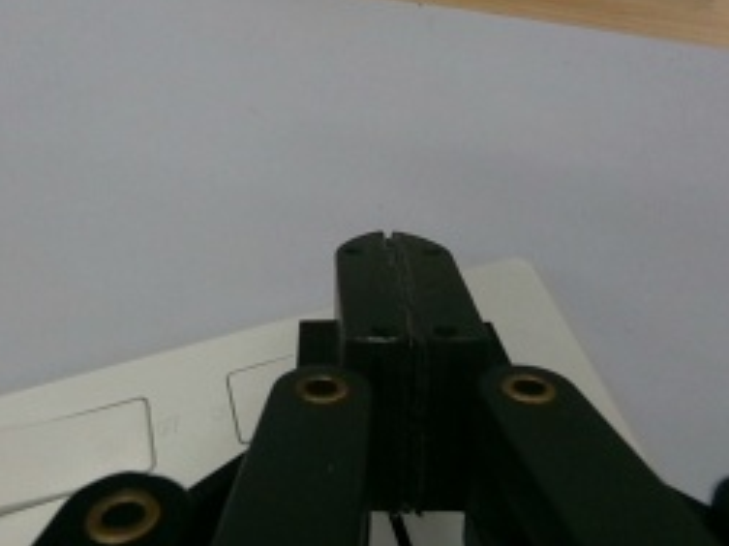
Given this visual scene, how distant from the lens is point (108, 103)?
0.638ft

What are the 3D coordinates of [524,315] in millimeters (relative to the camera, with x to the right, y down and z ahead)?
(30, 8, 121)

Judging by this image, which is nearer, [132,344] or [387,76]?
[132,344]

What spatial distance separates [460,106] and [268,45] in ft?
0.231

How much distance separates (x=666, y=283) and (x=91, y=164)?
15.7 centimetres

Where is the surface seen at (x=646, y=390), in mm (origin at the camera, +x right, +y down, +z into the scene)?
(59, 25, 137)

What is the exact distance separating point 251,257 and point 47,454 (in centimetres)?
6.9

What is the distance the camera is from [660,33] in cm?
24.4

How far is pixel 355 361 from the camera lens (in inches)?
3.11

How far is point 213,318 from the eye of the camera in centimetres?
14.8

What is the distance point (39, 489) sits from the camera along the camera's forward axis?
0.332 ft

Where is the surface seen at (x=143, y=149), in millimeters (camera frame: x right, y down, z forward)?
(-65, -36, 182)

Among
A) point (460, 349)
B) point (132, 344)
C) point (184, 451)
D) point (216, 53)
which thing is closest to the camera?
point (460, 349)

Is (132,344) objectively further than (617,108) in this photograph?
No

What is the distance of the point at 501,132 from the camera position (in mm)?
184

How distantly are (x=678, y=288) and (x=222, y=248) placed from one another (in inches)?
4.37

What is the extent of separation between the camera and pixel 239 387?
0.365ft

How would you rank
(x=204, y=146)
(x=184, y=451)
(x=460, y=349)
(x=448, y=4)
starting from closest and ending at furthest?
(x=460, y=349), (x=184, y=451), (x=204, y=146), (x=448, y=4)

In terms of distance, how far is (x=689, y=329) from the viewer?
0.146m

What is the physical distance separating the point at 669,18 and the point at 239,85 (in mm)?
173

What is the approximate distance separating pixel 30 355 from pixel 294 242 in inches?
2.67

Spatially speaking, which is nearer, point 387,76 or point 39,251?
point 39,251

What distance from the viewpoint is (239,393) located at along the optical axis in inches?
4.36
